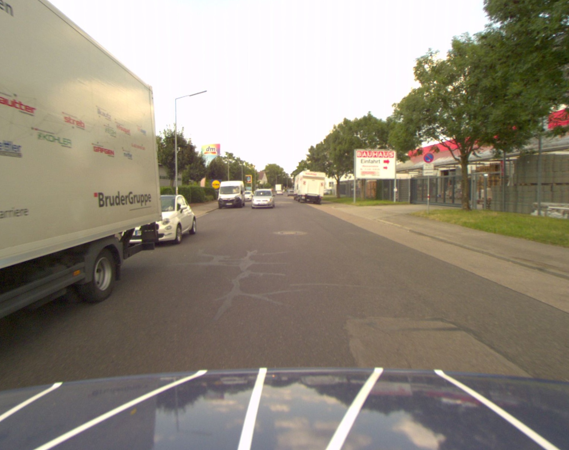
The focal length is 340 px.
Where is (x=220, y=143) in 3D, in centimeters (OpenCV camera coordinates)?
(-974, -1225, 4996)

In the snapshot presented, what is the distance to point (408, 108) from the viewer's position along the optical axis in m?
17.4

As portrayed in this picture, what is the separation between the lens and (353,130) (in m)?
36.9

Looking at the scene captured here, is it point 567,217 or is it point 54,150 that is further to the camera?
point 567,217

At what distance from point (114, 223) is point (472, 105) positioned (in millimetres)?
17977

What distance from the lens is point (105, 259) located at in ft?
16.8

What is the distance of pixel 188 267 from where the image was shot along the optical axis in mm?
7494

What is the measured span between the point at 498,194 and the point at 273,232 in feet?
50.5

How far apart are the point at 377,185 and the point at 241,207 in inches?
831

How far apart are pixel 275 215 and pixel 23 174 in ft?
56.9

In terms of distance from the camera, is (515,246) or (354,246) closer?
(354,246)

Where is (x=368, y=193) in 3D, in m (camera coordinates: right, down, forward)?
(11.34, -4.41, 47.67)

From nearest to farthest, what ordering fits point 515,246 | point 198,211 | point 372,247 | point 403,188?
1. point 372,247
2. point 515,246
3. point 198,211
4. point 403,188

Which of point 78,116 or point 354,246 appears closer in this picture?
point 78,116

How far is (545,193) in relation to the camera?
732 inches

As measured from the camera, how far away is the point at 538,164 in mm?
18247

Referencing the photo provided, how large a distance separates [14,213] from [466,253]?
1021 centimetres

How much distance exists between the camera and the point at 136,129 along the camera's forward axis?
5.89m

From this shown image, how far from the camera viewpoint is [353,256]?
27.4 feet

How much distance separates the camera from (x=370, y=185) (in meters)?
49.1

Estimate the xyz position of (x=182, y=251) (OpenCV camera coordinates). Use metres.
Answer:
(-2.89, 0.73, 9.51)

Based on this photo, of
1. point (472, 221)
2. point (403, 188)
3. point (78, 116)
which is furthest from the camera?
point (403, 188)

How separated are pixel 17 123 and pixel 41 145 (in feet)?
1.14
